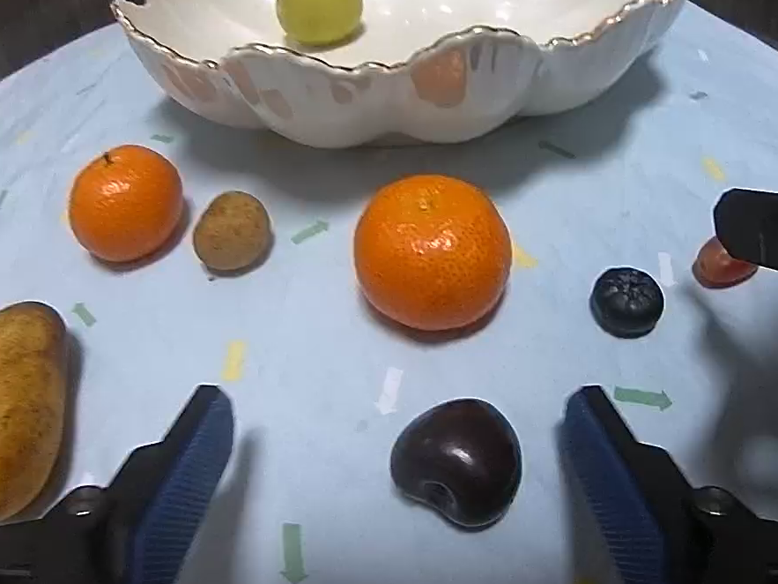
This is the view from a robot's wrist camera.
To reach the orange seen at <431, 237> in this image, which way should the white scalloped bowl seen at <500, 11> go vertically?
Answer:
down
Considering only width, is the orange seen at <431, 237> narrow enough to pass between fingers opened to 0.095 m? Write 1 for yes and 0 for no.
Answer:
1
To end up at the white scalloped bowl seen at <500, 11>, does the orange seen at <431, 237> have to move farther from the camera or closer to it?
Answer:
farther
